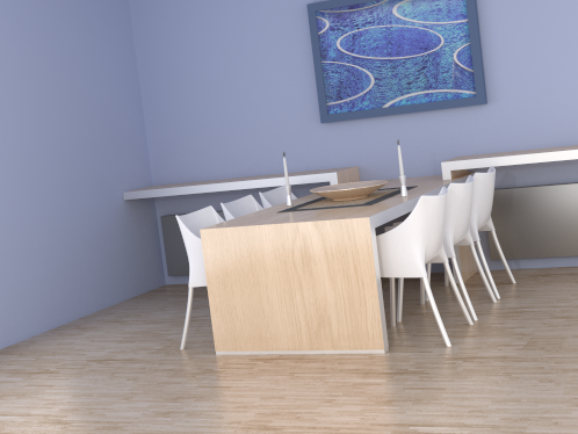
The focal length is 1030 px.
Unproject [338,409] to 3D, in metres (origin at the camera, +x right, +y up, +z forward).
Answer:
(0.21, -0.83, 4.51)

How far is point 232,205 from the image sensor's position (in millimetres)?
6759

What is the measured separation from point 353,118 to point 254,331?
2.51m

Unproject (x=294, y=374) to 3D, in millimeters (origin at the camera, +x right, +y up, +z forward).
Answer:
(24, -789, 5194)

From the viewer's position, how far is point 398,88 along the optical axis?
7.53m

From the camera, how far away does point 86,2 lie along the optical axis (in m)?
7.84

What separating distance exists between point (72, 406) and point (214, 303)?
1.08 metres

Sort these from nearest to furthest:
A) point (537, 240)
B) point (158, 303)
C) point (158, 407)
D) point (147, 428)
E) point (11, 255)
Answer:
point (147, 428) → point (158, 407) → point (11, 255) → point (537, 240) → point (158, 303)

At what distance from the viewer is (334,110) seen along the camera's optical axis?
7752 millimetres

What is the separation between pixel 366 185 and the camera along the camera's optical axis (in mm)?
6666

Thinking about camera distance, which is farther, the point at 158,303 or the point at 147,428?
the point at 158,303

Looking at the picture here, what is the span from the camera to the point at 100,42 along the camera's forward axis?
7983 millimetres

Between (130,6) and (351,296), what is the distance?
401cm

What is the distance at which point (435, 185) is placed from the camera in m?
6.77

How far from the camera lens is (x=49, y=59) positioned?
24.2ft

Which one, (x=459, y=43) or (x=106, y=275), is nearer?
(x=459, y=43)

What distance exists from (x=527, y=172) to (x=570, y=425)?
3576 mm

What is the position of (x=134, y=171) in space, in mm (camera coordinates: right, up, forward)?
(-1260, 372, 8303)

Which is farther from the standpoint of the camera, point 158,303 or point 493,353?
point 158,303

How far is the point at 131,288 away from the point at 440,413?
14.1 ft

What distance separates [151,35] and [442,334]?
13.5 feet

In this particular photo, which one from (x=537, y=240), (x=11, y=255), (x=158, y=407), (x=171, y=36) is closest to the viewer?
(x=158, y=407)

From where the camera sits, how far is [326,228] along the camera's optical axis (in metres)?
5.44
